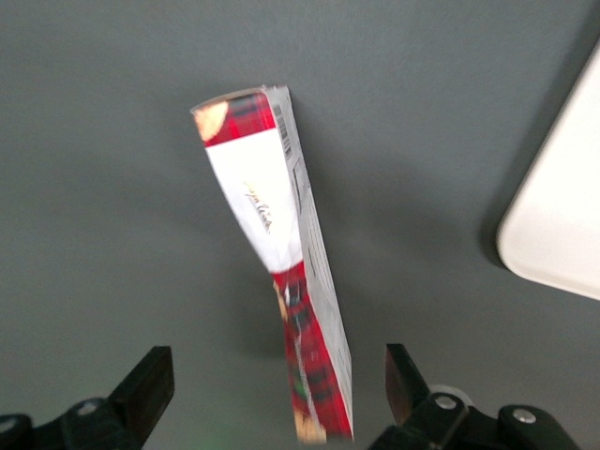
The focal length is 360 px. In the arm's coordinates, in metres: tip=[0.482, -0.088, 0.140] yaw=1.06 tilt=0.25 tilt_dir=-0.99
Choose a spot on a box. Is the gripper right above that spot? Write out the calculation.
Box: at (280, 245)
Where the gripper would land: (289, 291)
Gap right in the picture ≈ -0.004 m
Gap up in the picture ≈ 0.028 m
Picture right, in the arm's axes = (cos(yaw), sin(yaw)) = (cos(1.06), sin(1.06)) = (0.489, 0.872)
Picture up, in the arm's axes = (-sin(yaw), cos(yaw)) = (-0.872, 0.489)
Move = gap right · picture right + gap up · picture up = -0.004 · (0.489, 0.872) + 0.028 · (-0.872, 0.489) = (-0.026, 0.010) m
New position = tip + move = (0.482, -0.088) + (-0.026, 0.010) = (0.456, -0.078) m
Distance to move = √((-0.026)² + 0.010²) = 0.028 m
Lined up (within 0.02 m)? 0.028 ≥ 0.02, so no
